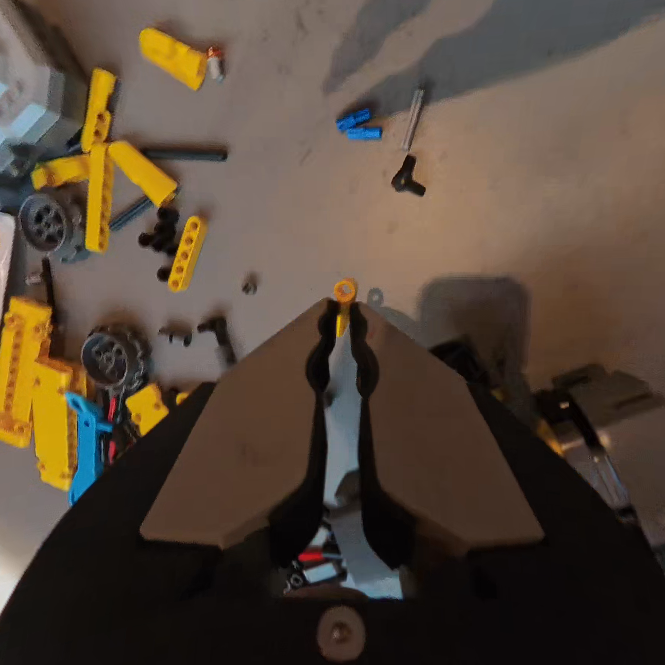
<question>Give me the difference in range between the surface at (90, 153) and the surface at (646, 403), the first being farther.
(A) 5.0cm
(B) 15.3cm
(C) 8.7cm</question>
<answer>(C) 8.7cm</answer>
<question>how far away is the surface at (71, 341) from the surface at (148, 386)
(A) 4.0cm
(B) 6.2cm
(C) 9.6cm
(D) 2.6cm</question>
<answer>(B) 6.2cm</answer>
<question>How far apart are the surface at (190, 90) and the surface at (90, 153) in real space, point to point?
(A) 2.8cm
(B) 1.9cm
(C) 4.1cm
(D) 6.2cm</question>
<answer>(D) 6.2cm</answer>
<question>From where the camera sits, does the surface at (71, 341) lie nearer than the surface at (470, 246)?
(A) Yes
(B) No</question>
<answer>(B) No</answer>
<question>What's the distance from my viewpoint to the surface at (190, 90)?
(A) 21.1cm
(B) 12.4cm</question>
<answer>(A) 21.1cm</answer>
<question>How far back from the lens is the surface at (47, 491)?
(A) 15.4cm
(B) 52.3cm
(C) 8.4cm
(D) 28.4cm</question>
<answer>(D) 28.4cm</answer>
